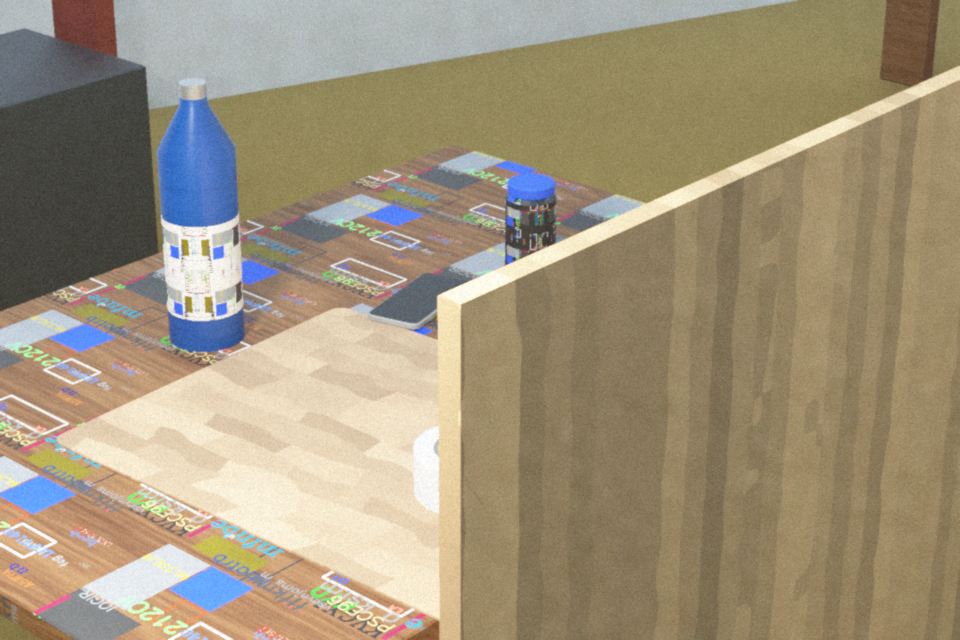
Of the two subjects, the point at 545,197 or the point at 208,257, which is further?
the point at 545,197

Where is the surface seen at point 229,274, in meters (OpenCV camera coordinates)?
(-0.286, -0.052, 2.297)

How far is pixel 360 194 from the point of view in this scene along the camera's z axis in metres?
2.784

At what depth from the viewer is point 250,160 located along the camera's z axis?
4771 mm

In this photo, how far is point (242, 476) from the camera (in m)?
2.048

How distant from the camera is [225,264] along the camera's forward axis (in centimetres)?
228.8

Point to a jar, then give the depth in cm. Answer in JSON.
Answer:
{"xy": [529, 216], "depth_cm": 247.5}

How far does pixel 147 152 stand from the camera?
4059mm

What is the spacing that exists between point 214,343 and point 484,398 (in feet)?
3.349

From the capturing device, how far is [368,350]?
2.321 m

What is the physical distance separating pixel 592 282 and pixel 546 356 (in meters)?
0.063

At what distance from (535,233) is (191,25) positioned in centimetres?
279.6

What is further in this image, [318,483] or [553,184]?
[553,184]

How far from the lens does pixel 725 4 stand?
5.933 metres

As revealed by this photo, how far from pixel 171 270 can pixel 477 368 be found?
102.8 cm

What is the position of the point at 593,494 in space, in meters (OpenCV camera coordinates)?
(0.084, 0.129, 1.481)

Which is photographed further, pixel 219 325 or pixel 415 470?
pixel 219 325

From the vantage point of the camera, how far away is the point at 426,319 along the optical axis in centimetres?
238.5
